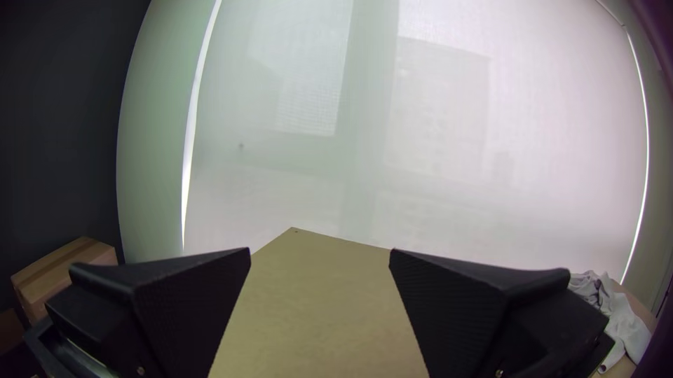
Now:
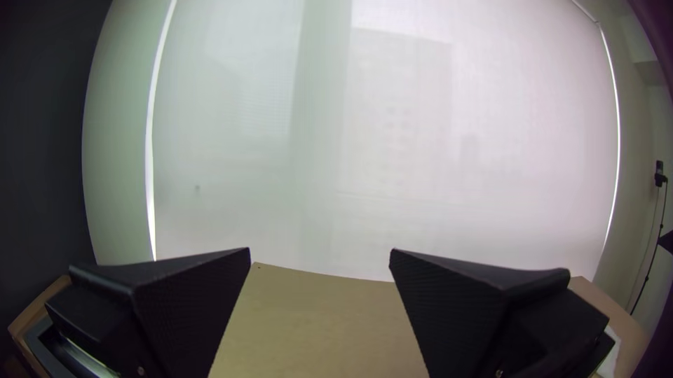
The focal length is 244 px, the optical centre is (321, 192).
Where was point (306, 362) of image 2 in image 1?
[347, 322]
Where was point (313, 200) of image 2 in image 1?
[360, 164]
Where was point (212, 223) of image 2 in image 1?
[251, 185]
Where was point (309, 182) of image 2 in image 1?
[358, 145]
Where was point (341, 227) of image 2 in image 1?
[387, 195]
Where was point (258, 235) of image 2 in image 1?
[299, 199]
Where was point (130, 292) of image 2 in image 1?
on the gripper
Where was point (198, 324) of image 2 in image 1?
on the gripper
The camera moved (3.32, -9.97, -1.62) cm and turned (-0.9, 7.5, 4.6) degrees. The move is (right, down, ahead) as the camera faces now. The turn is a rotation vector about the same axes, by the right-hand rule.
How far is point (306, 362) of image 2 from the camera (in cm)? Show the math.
Match in image 1: (347, 322)
Lens distortion: too large to triangulate
Estimated depth ≈ 30.5 cm
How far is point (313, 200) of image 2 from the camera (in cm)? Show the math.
Match in image 1: (360, 164)
Lens distortion: small
Without the rotation = (360, 164) rotated by (0.9, -7.5, -4.6) degrees = (325, 159)
Shift in y = 159 − 200 = -41 px
Pixels from centre = 159 − 192 = -33 px
Depth = (focal length × move down − pixels from centre × move ahead) / shift = (244 × (-9.97) − (-33) × (-1.62)) / (-41) = (-2432.68 − 53.46) / (-41) = -2486.14 / (-41) = 60.6 cm
